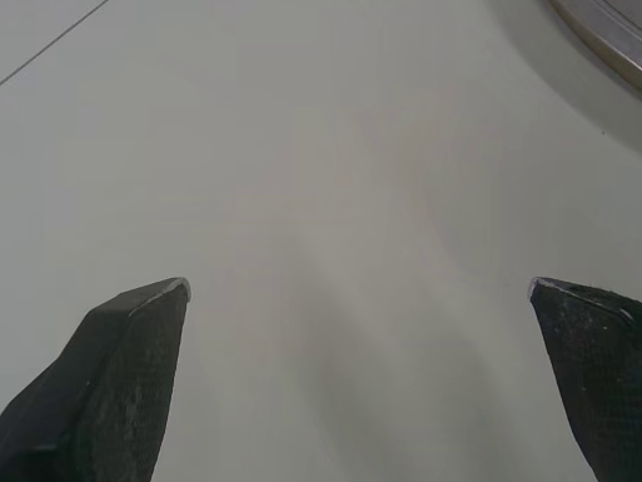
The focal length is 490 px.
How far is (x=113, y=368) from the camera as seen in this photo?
0.065 m

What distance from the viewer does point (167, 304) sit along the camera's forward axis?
0.089 meters

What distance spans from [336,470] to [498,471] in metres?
0.044

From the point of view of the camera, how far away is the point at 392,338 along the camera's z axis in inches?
5.87

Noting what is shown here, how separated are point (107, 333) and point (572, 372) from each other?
0.251 ft

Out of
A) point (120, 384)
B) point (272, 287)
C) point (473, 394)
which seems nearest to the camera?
point (120, 384)

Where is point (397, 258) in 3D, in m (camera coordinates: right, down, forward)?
(0.025, 0.005, 0.157)

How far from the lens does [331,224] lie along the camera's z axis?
169mm

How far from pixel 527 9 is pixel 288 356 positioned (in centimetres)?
14.6

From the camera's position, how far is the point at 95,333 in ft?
0.229

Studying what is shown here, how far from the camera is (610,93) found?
0.155 m

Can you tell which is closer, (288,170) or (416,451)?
(416,451)

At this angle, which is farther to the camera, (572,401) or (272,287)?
(272,287)

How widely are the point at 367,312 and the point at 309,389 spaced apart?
3.0 centimetres

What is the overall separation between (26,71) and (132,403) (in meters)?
0.246

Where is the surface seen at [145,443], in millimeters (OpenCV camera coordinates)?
(-27, 31, 75)

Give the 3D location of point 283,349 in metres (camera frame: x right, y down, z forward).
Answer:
(-0.012, 0.035, 0.157)

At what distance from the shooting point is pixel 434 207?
0.523 ft

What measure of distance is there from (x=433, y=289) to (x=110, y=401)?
0.107 m

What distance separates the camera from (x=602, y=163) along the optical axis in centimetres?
15.0

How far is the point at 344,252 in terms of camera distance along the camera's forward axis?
0.536 ft

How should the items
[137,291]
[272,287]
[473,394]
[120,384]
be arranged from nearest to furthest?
[120,384] < [137,291] < [473,394] < [272,287]
